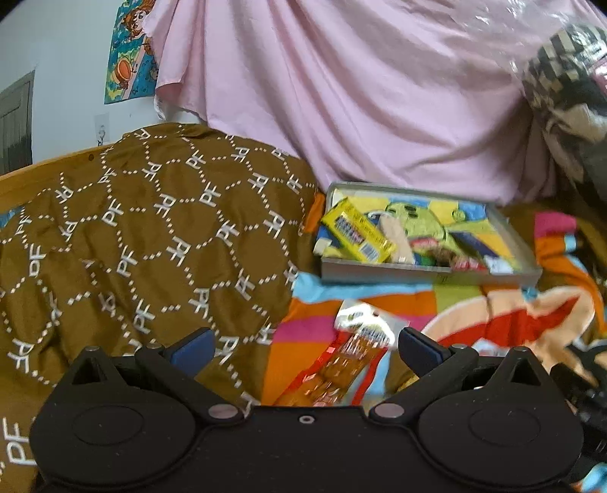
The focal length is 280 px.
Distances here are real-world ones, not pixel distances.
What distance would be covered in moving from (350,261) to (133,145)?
0.385 meters

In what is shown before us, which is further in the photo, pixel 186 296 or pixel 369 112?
pixel 369 112

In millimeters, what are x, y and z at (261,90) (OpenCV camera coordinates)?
(-91, -339, 484)

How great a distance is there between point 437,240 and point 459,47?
1.501 ft

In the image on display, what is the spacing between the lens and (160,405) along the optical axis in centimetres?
5.7

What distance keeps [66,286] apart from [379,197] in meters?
0.537

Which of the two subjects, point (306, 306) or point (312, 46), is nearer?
point (306, 306)

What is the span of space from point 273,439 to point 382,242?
0.352 m

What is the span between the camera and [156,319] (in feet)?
0.893

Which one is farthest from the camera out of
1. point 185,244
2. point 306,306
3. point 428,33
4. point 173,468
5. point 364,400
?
point 428,33

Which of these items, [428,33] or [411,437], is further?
[428,33]

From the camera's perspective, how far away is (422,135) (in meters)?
0.506

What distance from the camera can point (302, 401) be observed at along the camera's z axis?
25.1 centimetres

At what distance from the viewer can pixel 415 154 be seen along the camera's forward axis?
523mm

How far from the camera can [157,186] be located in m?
0.353

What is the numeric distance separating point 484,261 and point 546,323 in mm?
146

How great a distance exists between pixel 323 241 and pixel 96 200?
1.017 feet

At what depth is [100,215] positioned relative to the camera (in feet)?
0.948

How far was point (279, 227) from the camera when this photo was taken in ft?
1.284

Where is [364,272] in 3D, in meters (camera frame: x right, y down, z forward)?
(0.075, 0.014, 0.365)

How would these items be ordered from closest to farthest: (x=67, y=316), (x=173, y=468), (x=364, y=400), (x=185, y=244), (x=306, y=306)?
(x=173, y=468) < (x=67, y=316) < (x=364, y=400) < (x=185, y=244) < (x=306, y=306)

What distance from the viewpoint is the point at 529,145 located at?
500 mm

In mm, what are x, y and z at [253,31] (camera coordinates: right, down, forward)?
(-105, -456, 418)
